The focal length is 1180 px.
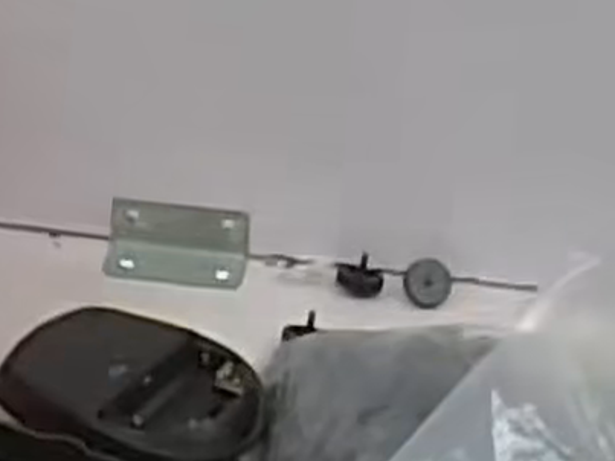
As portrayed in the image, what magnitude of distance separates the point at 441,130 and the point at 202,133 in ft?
0.458

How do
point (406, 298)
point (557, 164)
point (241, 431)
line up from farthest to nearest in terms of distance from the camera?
point (557, 164) > point (406, 298) > point (241, 431)

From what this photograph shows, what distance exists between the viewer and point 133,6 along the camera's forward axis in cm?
68.2

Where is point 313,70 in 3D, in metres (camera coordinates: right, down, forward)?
(0.004, -0.095, 0.699)

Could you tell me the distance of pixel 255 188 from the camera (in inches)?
26.91

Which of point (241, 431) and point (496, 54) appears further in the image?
point (496, 54)

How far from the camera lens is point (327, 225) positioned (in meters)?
0.679

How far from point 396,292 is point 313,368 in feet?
0.354

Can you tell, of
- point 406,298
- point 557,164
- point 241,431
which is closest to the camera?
point 241,431

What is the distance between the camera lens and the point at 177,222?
516mm

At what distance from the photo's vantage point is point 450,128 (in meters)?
0.682

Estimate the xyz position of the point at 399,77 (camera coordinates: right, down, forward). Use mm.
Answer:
(54, -91, 697)

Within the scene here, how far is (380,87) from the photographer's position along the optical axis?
0.696 metres

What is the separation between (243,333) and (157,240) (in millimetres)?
60

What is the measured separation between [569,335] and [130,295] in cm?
19.5

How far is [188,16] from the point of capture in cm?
69.2

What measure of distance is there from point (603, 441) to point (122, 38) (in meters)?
0.414

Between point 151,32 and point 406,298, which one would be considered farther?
point 151,32

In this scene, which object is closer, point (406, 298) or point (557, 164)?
point (406, 298)

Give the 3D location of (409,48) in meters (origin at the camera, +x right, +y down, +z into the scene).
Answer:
(0.061, -0.109, 0.698)

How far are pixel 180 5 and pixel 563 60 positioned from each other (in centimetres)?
22.4

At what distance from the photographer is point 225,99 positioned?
0.690 m

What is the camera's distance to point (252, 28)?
2.293 feet
